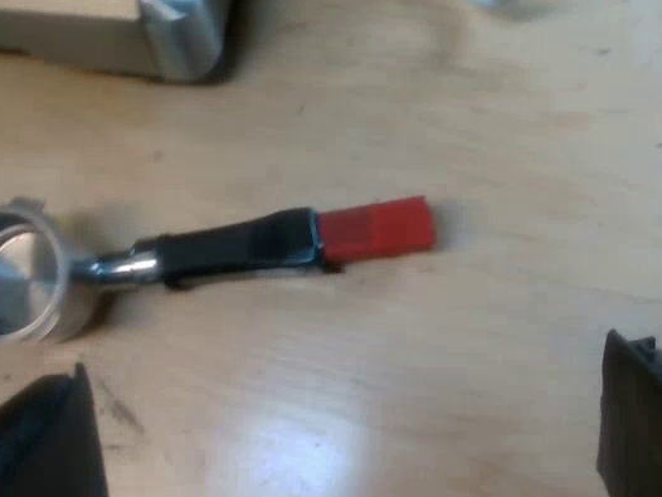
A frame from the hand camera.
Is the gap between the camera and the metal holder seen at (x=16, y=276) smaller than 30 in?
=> yes
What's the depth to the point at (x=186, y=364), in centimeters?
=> 34.1 cm
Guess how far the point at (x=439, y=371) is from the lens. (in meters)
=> 0.325 m
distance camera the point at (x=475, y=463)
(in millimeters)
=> 315 mm
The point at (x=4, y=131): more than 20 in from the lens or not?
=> no
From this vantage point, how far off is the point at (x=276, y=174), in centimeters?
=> 35.6 cm
